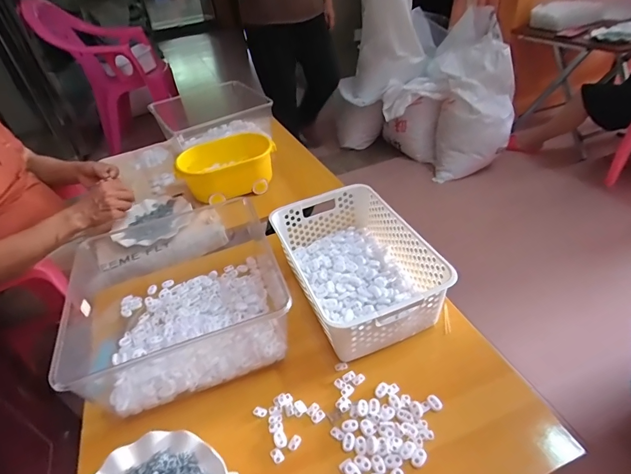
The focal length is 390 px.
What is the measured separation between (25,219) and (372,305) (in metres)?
0.85

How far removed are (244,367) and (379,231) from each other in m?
0.35

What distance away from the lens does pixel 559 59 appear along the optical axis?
1754 millimetres

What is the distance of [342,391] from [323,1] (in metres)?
1.71

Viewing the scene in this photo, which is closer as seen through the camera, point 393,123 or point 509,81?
point 509,81

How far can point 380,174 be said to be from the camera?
1.94 metres

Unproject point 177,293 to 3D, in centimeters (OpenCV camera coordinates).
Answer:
(-25.9, 10.5, 72.6)

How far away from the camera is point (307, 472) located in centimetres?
48.0

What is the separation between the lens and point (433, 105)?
1.77 m

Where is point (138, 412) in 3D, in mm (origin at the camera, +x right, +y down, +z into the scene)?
(-245, 243, 538)

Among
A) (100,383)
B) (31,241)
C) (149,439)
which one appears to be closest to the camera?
(149,439)

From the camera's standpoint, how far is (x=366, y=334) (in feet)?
1.78

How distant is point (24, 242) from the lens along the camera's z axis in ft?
2.60

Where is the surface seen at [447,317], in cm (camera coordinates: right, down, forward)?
(21.2, 12.8, 62.1)

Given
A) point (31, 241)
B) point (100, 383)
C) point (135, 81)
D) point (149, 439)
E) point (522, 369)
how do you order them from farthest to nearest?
point (135, 81) → point (522, 369) → point (31, 241) → point (100, 383) → point (149, 439)

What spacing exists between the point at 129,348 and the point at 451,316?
0.52 metres

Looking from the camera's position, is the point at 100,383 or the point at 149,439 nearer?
the point at 149,439

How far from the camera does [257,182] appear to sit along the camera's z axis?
3.196 feet

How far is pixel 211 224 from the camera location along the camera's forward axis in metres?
0.89

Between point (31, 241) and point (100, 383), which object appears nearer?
point (100, 383)

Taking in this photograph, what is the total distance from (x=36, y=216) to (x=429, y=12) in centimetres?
205.1

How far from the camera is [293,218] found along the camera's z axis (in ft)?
2.43

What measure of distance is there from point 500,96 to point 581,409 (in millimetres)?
1200
